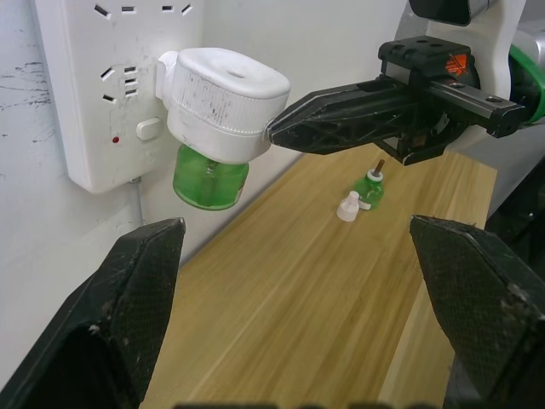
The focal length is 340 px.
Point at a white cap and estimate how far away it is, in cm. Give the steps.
Pixel: (348, 206)
Opposite edges: (342, 220), (356, 192)
Size in the image = sqrt((356 - 342)^2 + (220 - 192)^2) = 31 px
Real size: about 4.4 cm
Distance = focal length * real size / size in the image = 340 * 4.4 / 31 = 48.3 cm
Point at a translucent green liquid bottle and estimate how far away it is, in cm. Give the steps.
Pixel: (209, 176)
Opposite edges: (174, 171), (240, 191)
Size in the image = sqrt((240 - 174)^2 + (191 - 171)^2) = 69 px
Real size: about 3.8 cm
Distance = focal length * real size / size in the image = 340 * 3.8 / 69 = 18.7 cm
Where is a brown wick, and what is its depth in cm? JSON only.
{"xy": [380, 165], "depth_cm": 44.8}
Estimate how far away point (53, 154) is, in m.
0.187
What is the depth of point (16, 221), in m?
0.188
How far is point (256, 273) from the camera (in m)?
0.392
